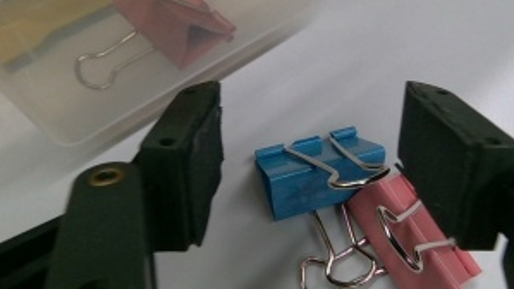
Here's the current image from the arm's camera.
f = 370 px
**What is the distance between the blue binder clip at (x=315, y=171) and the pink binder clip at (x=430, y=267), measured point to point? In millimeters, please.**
46 mm or so.

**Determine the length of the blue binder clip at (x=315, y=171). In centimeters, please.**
4.3 cm.

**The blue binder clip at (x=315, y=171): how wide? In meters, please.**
It's about 0.026 m across.

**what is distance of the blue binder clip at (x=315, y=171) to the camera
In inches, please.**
Roughly 5.0 in.

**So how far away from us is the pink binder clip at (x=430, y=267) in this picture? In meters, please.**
The depth is 0.113 m.

